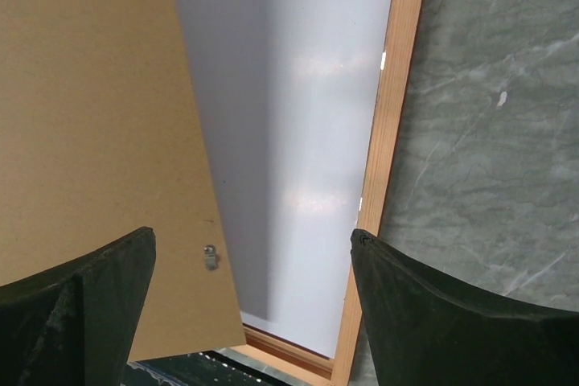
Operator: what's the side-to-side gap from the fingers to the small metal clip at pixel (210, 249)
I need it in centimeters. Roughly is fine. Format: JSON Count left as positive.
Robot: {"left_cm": 3}
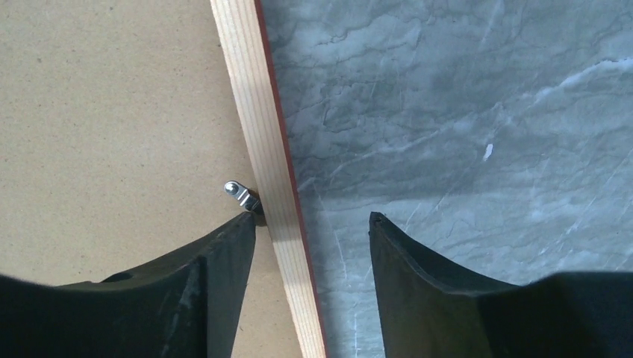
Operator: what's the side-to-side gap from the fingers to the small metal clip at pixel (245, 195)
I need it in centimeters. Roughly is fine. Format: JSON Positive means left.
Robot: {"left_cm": 3}
